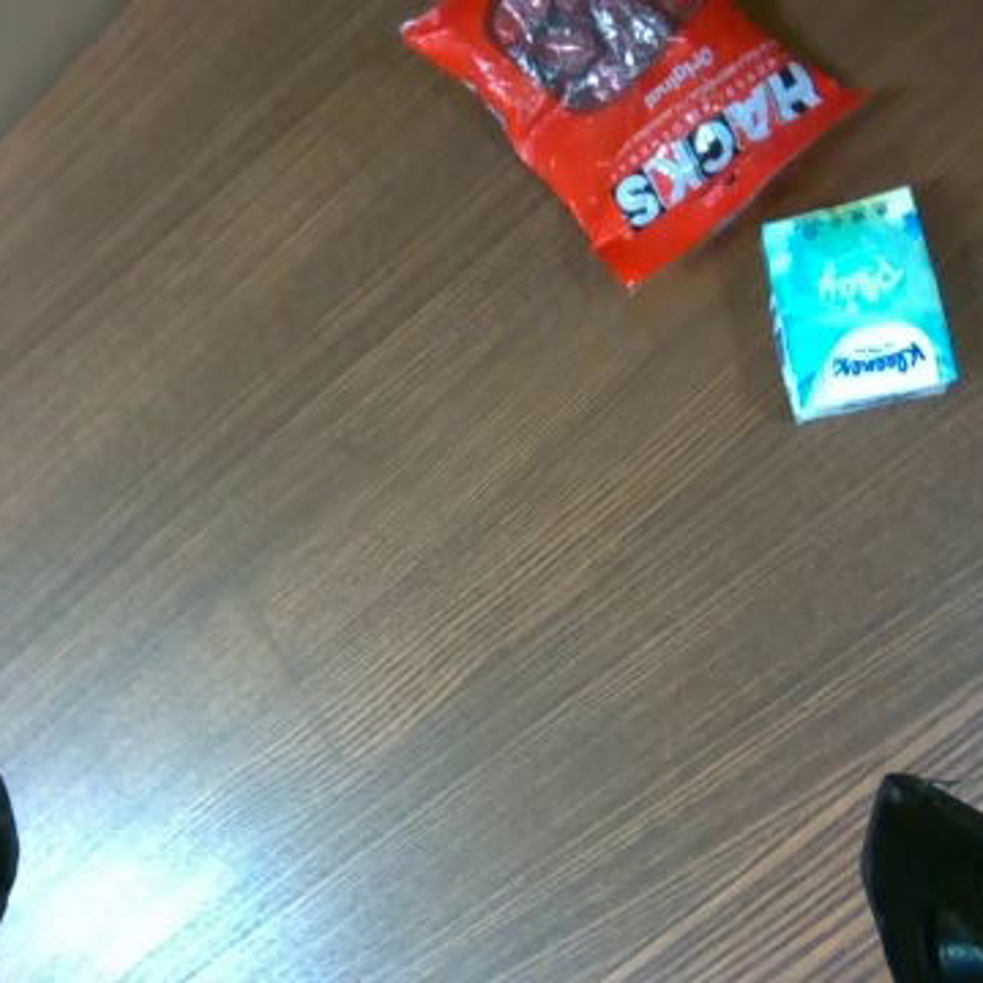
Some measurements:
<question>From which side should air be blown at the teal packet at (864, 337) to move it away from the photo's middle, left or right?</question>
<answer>left</answer>
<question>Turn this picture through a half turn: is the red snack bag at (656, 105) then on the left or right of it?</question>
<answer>left</answer>
